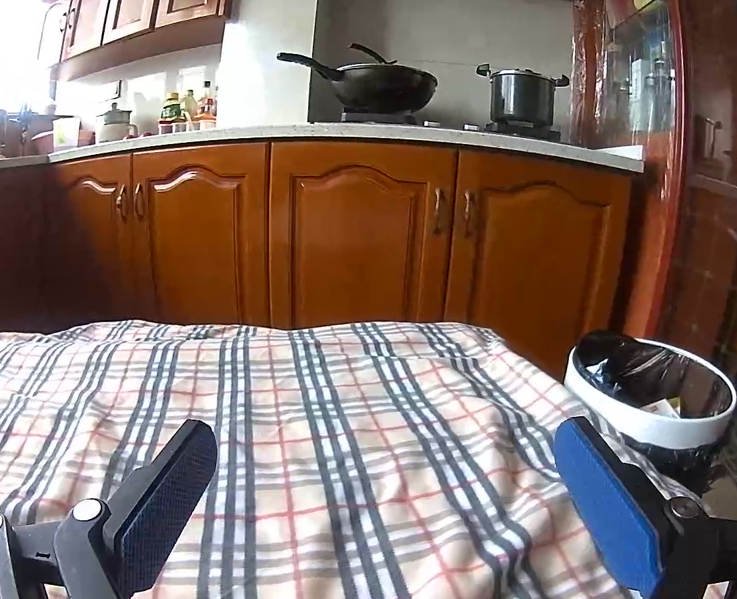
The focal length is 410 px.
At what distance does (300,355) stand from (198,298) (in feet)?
2.609

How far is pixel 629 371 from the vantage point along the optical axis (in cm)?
44.2

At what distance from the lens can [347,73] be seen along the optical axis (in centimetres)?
102.6

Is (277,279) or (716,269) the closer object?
(716,269)

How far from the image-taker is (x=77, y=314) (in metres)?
1.180

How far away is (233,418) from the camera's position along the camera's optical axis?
0.323 metres

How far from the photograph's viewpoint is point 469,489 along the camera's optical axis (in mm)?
250

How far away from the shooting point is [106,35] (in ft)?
3.760

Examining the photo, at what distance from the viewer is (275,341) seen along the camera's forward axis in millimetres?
451

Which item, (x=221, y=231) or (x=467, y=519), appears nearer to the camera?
(x=467, y=519)

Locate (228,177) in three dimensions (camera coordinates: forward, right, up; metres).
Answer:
(0.990, -0.362, 0.314)

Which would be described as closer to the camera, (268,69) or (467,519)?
(467,519)

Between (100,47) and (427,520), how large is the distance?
1.880 metres

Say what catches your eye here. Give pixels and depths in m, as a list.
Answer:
- checked cloth (345,479): 0.263 m

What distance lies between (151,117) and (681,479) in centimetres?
196.5

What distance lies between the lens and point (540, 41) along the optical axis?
1219 mm

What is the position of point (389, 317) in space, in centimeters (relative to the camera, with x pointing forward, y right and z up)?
(103.6, 5.3, -4.4)

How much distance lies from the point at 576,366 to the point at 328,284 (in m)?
0.739
